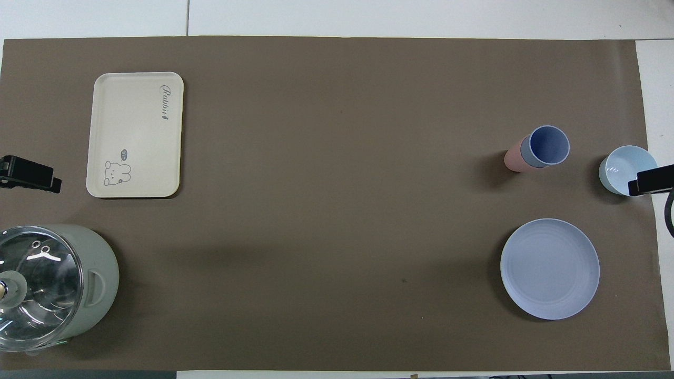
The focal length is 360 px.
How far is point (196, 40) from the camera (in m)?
0.89
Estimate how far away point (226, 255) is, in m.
0.84
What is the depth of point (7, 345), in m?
0.69
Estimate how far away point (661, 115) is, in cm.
87.7
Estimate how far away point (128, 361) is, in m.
0.81
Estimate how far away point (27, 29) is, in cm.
91.4
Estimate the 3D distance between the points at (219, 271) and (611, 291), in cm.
90.9
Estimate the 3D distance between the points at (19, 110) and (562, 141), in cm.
125.3
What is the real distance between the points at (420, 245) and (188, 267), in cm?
54.2
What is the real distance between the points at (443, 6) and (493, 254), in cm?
62.8
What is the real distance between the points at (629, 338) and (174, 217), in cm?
107.9
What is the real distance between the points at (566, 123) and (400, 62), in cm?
43.0
